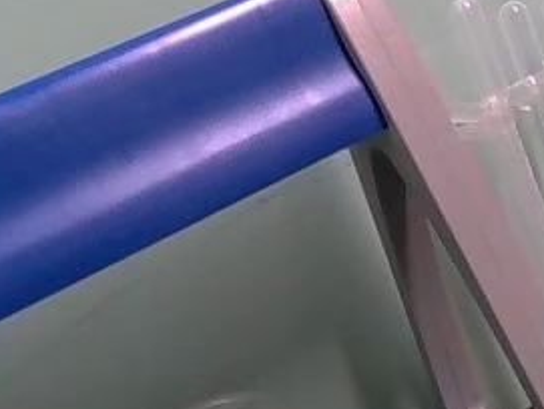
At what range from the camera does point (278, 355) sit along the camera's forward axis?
463 millimetres

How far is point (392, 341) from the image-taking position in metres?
0.478

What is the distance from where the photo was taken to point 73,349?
17.09 inches

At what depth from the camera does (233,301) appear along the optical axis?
0.452m

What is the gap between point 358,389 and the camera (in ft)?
1.568

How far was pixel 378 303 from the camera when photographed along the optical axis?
1.550 ft

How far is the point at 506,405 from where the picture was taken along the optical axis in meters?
0.457
